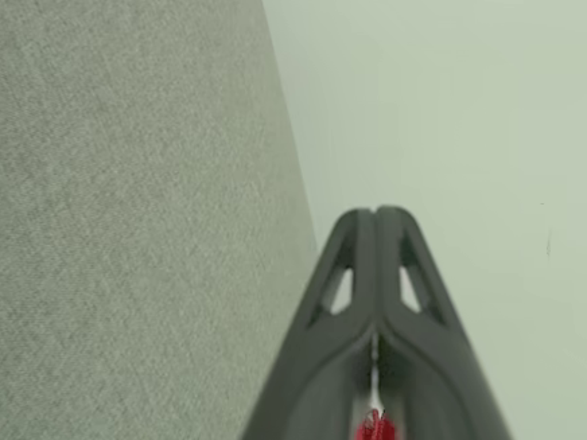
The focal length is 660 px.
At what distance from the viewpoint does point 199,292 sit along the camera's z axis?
11.56 inches

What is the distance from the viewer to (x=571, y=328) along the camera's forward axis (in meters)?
0.745

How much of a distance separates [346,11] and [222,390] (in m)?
0.380

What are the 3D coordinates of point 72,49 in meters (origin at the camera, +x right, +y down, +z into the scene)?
(-0.068, -0.054, 0.208)

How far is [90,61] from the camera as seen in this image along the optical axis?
0.218 meters

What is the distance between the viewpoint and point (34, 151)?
19.2 centimetres

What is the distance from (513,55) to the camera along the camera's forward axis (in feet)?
1.864

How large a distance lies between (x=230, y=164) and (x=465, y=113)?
0.347m

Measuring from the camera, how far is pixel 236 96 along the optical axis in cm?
34.2

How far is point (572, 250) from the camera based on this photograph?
682 millimetres

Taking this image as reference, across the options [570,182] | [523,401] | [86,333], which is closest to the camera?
[86,333]

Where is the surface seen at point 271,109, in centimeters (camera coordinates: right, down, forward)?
(-1.2, -7.0, 40.9)

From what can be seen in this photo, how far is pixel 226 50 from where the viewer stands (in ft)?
1.093

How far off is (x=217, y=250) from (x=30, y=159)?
0.132 metres

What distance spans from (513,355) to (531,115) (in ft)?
1.074

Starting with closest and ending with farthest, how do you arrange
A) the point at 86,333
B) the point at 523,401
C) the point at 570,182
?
the point at 86,333
the point at 570,182
the point at 523,401

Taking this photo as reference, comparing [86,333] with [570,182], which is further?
[570,182]

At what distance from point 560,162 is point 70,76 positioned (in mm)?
532

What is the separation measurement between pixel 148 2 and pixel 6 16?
3.29 inches

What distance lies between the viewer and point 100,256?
0.223 meters

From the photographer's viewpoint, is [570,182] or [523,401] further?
[523,401]

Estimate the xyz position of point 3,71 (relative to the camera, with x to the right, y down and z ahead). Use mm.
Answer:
(-77, -40, 181)
